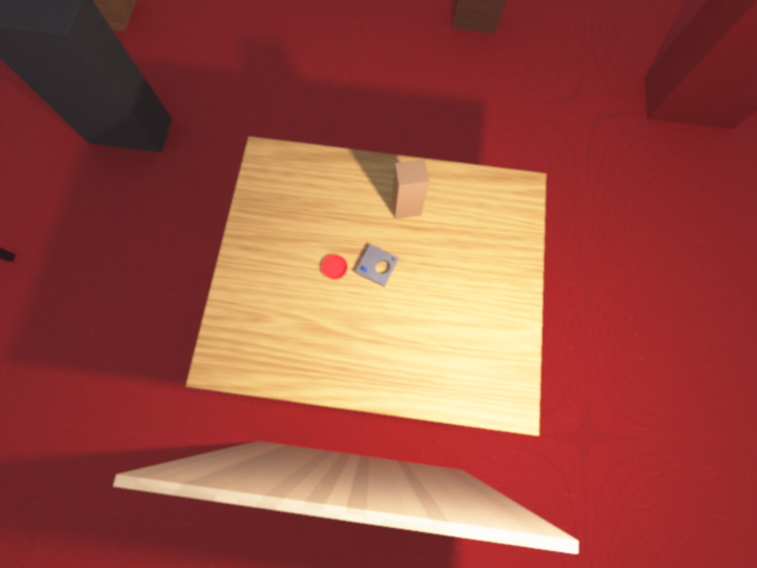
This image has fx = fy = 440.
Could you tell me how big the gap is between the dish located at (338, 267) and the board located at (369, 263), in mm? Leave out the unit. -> 21
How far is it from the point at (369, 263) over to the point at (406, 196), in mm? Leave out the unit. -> 191
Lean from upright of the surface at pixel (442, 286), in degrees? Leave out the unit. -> 90
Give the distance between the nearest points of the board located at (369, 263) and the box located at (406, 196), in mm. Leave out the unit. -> 98
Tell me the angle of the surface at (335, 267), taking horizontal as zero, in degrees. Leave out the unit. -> 0
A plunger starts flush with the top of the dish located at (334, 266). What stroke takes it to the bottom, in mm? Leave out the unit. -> 8
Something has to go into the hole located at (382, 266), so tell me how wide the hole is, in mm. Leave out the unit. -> 38
